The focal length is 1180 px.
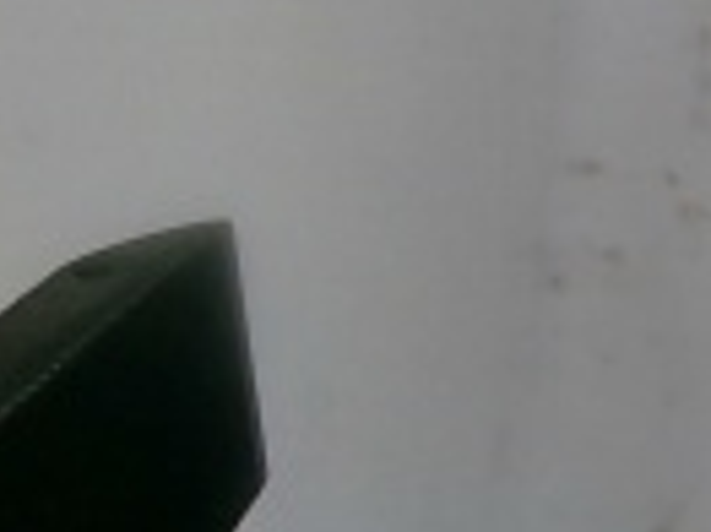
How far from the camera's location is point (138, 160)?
1.155 ft

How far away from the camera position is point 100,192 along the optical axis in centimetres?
35.8

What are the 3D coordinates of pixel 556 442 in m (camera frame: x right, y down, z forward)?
(0.054, 0.048, 0.318)

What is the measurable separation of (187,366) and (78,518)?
15 millimetres

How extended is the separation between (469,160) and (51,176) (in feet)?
0.401

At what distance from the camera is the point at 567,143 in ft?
0.996

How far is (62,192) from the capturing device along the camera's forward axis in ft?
1.191

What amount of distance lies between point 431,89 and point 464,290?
0.178ft

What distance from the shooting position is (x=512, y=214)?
0.312 m

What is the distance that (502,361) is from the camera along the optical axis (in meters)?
0.320

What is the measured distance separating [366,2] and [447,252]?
0.227 feet

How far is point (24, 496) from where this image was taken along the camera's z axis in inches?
2.96

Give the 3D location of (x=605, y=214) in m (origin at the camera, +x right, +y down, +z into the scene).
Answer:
(0.065, -0.013, 0.303)

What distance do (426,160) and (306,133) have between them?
3.4cm

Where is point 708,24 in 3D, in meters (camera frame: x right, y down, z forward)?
(0.088, -0.061, 0.285)

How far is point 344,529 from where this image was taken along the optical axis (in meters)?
0.346

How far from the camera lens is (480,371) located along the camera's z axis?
0.323 meters

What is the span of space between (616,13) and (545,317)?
0.082 meters
